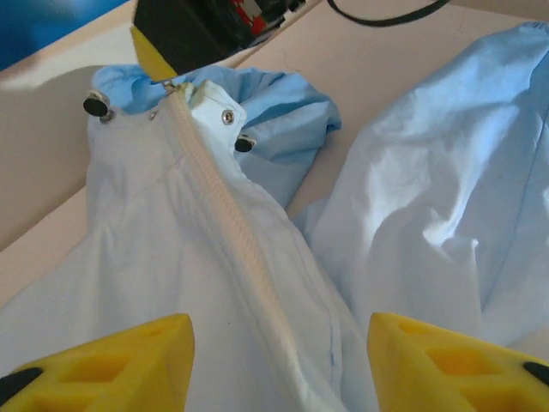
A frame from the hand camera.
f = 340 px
> How far is it from the spot at (20, 152) over to the spot at (382, 78), in inches? Round it.
Approx. 15 in
> Looking at this photo, what's the depth of the spot at (20, 152), in inches? Round it.
Approx. 12 in
> In three-dimensional space, how far apart are the spot at (160, 399) and the spot at (258, 18), in inches? Round it.
Approx. 6 in
> Please report the distance between the lens and the spot at (160, 399). [inches] Round it.
Approx. 3 in
> What depth does the camera see the spot at (382, 78) at, in inches? Round it.
Approx. 16 in
> Give me the range from the camera to the spot at (171, 227). [inches] Round it.
Approx. 9 in
> distance from the spot at (393, 131) to the spot at (261, 124), in inches? Round it.
Approx. 5 in
> The spot at (261, 124) — depth, in inches? Round it.
Approx. 13 in
